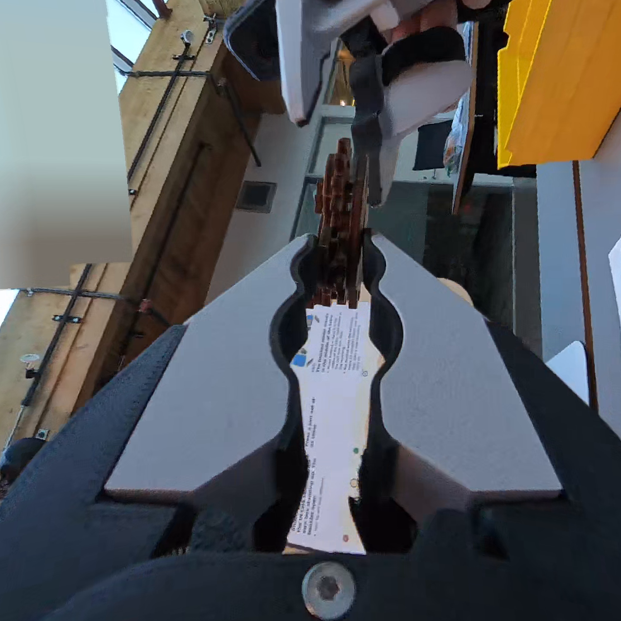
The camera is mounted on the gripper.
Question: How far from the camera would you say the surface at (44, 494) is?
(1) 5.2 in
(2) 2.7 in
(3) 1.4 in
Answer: (2)

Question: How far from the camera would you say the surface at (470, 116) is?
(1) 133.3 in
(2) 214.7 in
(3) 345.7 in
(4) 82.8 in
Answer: (4)

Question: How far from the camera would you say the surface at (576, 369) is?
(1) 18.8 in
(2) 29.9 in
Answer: (1)

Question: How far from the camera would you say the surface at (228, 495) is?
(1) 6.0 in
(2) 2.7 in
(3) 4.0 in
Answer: (2)

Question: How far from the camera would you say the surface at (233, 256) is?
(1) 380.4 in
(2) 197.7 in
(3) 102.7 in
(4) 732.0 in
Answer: (2)

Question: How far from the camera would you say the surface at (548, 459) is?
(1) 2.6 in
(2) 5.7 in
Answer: (1)

